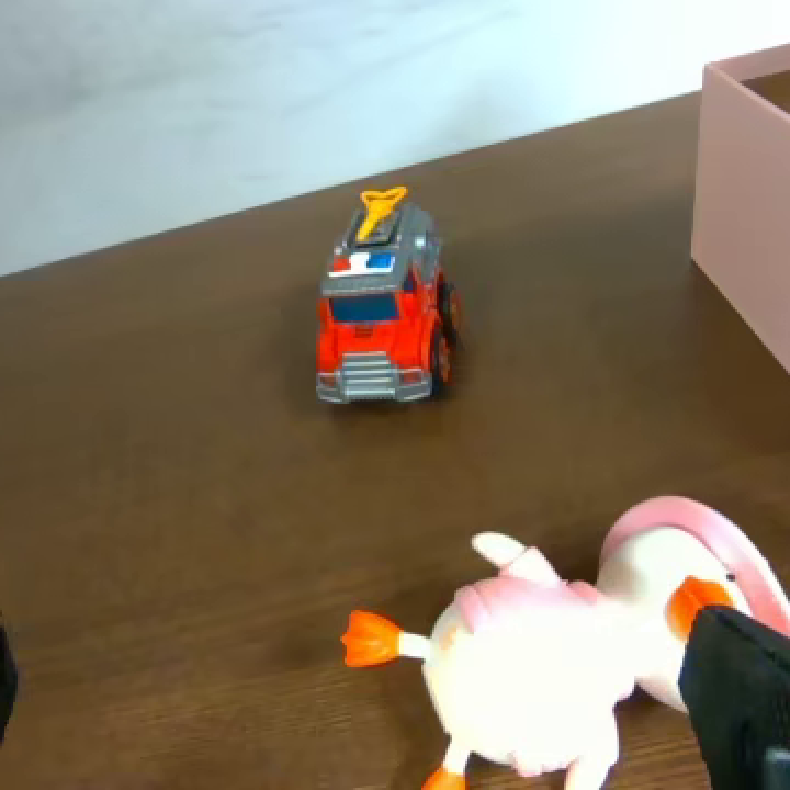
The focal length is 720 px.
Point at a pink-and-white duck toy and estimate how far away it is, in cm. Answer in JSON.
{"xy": [543, 646], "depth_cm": 19.2}
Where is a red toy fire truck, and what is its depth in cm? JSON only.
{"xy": [387, 310], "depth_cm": 32.3}
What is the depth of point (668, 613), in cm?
19.2
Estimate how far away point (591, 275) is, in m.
0.401
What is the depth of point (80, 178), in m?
0.571
